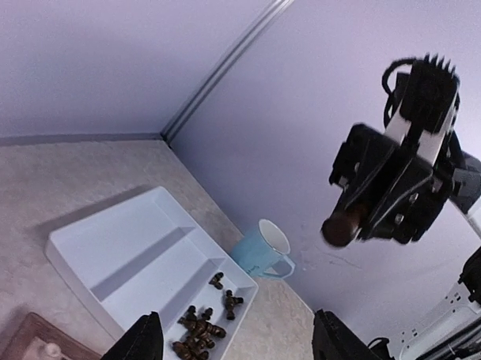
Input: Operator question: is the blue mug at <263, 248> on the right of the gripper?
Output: Yes
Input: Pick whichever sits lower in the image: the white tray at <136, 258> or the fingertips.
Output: The fingertips
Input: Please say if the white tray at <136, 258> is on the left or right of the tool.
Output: Left
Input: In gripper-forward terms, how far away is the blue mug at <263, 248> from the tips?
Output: 12.9 inches
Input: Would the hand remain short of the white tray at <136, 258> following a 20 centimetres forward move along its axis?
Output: Yes
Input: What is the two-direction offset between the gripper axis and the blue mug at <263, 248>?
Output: Right: 2.1 inches and down: 8.6 inches
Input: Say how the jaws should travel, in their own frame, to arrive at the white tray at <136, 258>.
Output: Left: 5.8 inches, down: 7.2 inches and forward: 9.9 inches
